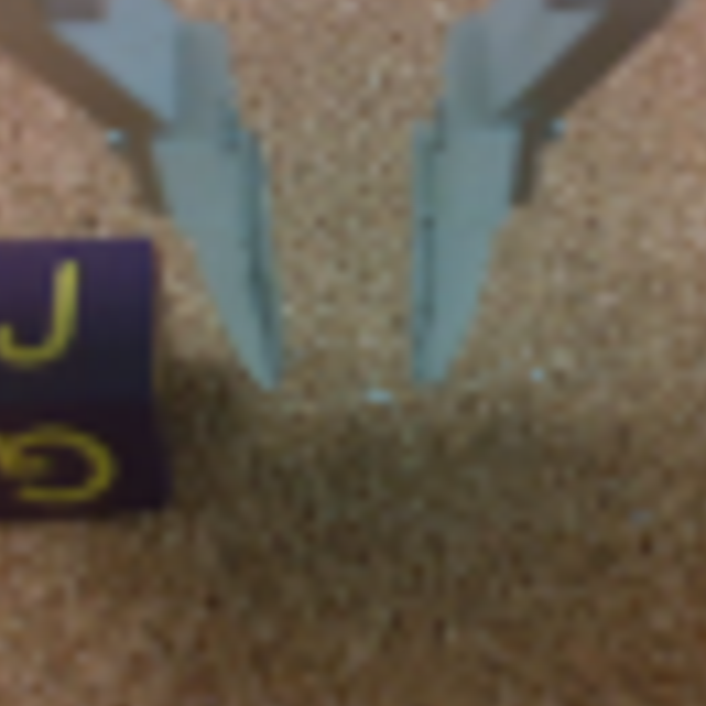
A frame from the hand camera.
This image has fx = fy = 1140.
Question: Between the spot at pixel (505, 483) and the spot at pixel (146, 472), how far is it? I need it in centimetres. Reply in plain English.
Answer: Around 6.4 cm, point to point.

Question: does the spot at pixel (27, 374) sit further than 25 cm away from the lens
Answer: no

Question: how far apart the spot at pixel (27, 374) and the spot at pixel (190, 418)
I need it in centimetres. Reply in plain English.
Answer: About 4.4 cm apart.

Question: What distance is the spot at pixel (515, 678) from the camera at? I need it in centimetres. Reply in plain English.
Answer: It's about 18.6 cm away.

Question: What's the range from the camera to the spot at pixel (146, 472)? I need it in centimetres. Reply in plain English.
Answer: Maybe 19.4 cm.

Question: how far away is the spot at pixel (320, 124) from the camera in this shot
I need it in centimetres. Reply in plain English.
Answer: The depth is 27.3 cm.

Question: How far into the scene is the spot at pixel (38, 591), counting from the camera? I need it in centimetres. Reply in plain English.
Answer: I'd estimate 19.4 cm.

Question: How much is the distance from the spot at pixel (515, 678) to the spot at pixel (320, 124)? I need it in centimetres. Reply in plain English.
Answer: Somewhere around 14.2 cm.

